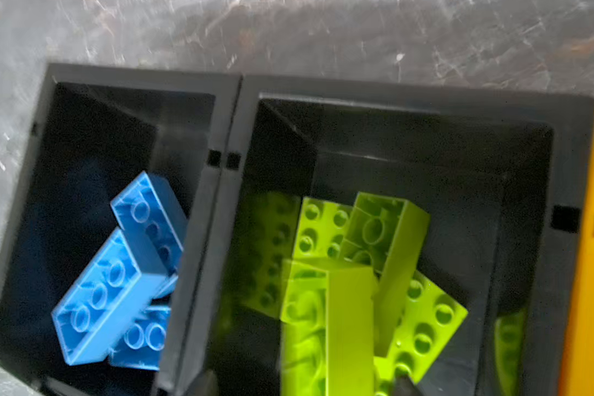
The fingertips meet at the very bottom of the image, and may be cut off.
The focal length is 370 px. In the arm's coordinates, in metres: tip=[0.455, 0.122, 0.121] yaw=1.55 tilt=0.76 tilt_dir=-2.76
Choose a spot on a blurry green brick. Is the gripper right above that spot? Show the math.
Blurry green brick: at (327, 336)
Spot straight below the gripper: (346, 349)
Error right in the image ~ -0.007 m
Error up in the image ~ 0.005 m
Image right, in the arm's axes = (cos(yaw), sin(yaw)) = (cos(1.55), sin(1.55)) = (0.021, 1.000)
Image up, in the arm's axes = (-sin(yaw), cos(yaw)) = (-1.000, 0.021)
Move = error right * image right + error up * image up = -0.007 * (0.021, 1.000) + 0.005 * (-1.000, 0.021) = (-0.005, -0.007) m
New position = tip + move = (0.455, 0.122) + (-0.005, -0.007) = (0.450, 0.115) m
Length of the move = sqrt((-0.005)**2 + (-0.007)**2) = 0.009 m
Lined up (within 0.02 m)? 0.009 < 0.02, so yes
